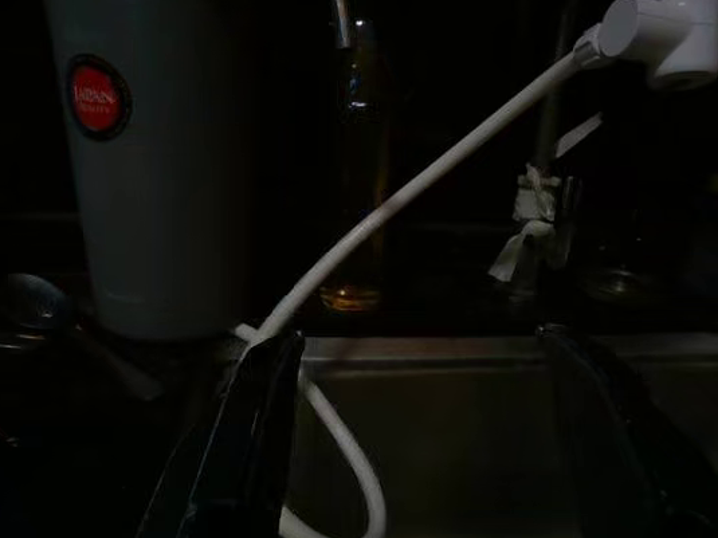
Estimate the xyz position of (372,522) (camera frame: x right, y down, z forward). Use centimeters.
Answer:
(0.8, 14.6, 31.2)

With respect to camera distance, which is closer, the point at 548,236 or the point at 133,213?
the point at 133,213

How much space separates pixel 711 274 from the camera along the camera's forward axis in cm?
50.0

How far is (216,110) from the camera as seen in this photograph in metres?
0.33

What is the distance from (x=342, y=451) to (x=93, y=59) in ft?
0.93

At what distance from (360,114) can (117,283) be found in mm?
200

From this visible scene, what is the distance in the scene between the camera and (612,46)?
256 millimetres

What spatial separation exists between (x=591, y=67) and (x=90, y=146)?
0.952 feet

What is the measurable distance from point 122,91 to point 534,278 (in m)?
0.34

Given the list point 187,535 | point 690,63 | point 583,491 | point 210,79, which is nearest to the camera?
point 187,535

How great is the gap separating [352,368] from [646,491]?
0.35 m

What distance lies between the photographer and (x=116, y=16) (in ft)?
0.98

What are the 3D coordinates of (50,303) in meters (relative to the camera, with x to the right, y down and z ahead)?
(-0.222, 0.025, 0.398)

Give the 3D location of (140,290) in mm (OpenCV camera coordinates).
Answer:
(-142, 14, 357)

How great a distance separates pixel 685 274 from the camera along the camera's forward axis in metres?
0.52

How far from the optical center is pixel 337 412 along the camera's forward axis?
1.359ft

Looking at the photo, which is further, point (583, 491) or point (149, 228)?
point (149, 228)

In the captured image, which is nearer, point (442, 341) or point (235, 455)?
point (235, 455)

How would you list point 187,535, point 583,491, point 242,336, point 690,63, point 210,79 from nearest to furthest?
point 187,535 → point 583,491 → point 690,63 → point 210,79 → point 242,336

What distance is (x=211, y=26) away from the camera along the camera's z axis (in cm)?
31.2

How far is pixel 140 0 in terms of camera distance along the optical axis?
0.30m

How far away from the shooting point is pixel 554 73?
0.986ft

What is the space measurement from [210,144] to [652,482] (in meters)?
0.32
